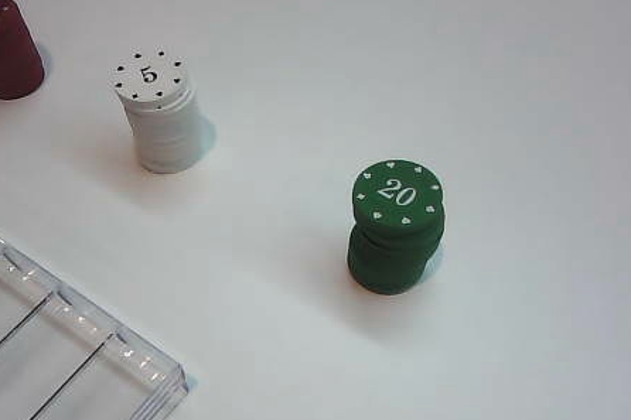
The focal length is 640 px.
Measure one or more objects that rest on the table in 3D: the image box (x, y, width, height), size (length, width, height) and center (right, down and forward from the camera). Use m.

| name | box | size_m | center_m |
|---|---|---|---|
| green poker chip stack | [348, 160, 96, 134] | [0.039, 0.038, 0.055] | [0.035, 0.012, 0.306] |
| white poker chip stack | [113, 49, 94, 125] | [0.038, 0.038, 0.055] | [-0.084, -0.049, 0.354] |

